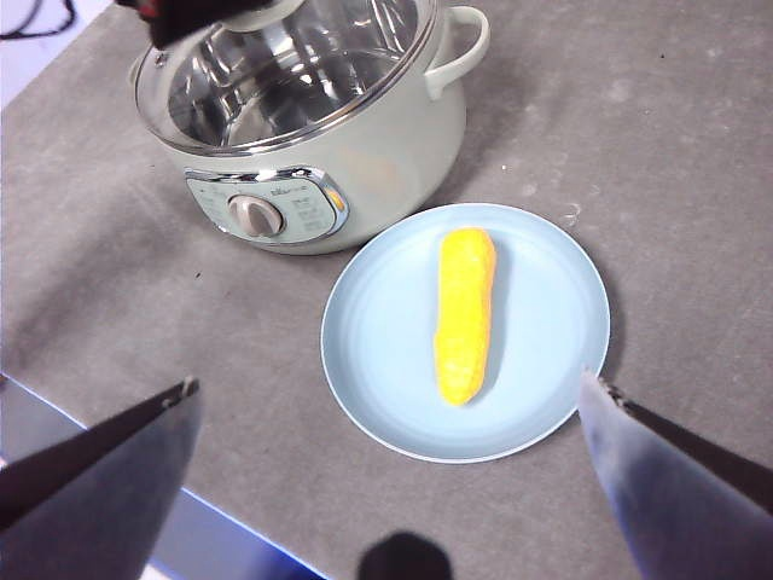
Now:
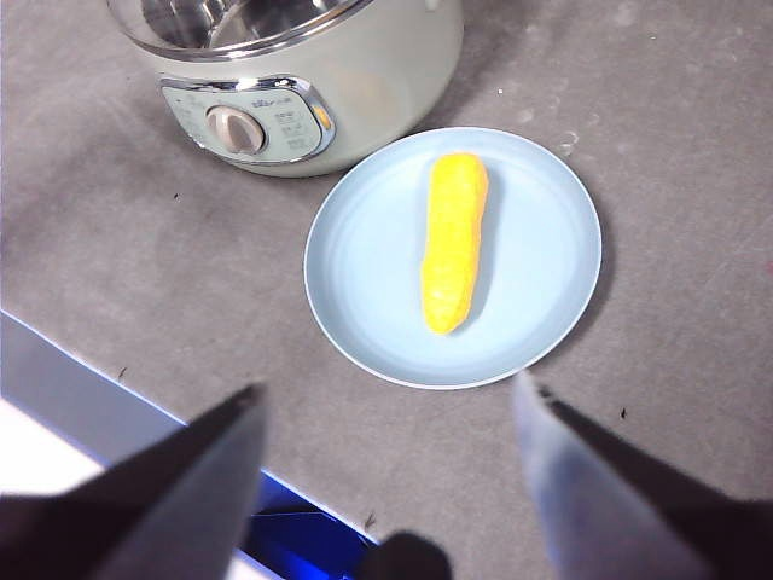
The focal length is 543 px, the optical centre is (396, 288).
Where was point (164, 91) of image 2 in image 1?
[189, 182]
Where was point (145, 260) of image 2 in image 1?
[168, 338]
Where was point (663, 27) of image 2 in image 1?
[656, 102]
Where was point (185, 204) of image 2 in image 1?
[207, 283]
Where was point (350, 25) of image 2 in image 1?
[362, 119]
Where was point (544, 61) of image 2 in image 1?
[543, 137]
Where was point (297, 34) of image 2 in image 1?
[313, 129]
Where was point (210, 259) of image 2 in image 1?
[231, 335]
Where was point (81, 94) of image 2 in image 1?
[110, 182]
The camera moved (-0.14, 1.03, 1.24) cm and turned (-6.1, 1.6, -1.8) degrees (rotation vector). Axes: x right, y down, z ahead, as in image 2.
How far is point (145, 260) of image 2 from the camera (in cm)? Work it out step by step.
In image 1: (168, 338)
Lens distortion: small
With the camera's turn undone = (168, 338) rotated by (6.1, -1.6, 1.8) degrees = (150, 273)
Parallax in y = 273 - 260 = 13 px
Pixels from centre = 273 - 288 = -15 px
Depth = (focal length * move down - pixels from centre * move ahead) / parallax = (543 * 1.03 - (-15) * 1.24) / 13 = (559.29 - (-18.6)) / 13 = 577.89 / 13 = 44.5 cm
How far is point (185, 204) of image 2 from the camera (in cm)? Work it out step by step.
In image 1: (207, 283)
Lens distortion: small
With the camera's turn undone = (207, 283) rotated by (6.1, -1.6, 1.8) degrees = (190, 218)
Parallax in y = 218 - 204 = 14 px
Pixels from centre = 218 - 288 = -70 px
Depth = (focal length * move down - pixels from centre * move ahead) / parallax = (543 * 1.03 - (-70) * 1.24) / 14 = (559.29 - (-86.8)) / 14 = 646.09 / 14 = 46.1 cm
